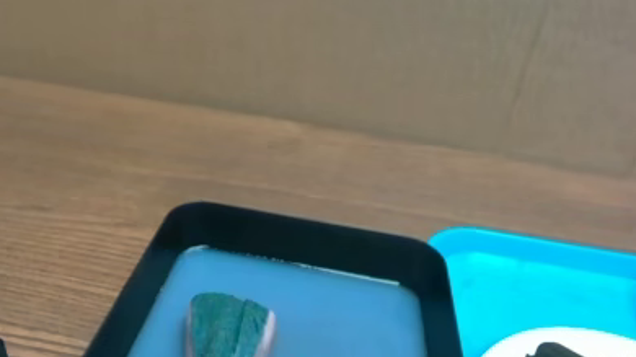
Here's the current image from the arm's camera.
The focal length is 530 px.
* **the point at [281, 215]-to-point at [343, 108] depth gap:** 25.9 cm
* **sensor-to-point at [501, 132] distance:** 61.9 cm
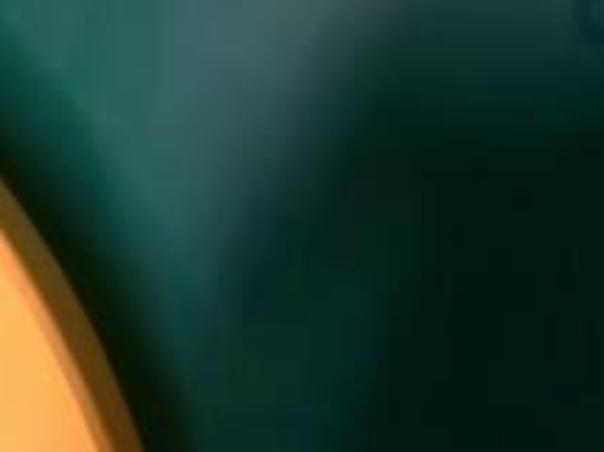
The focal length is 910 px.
* **sensor-to-point at [391, 178] distance:** 9.4 cm
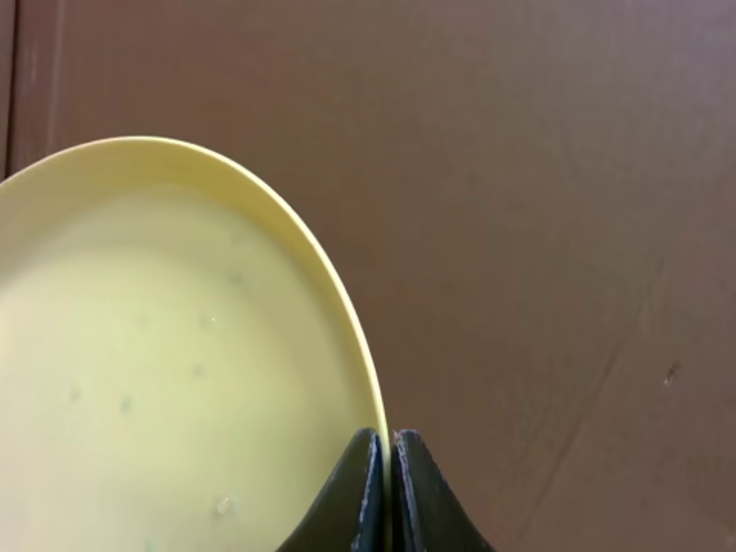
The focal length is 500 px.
* **sensor-to-point at [405, 197] distance:** 44.1 cm
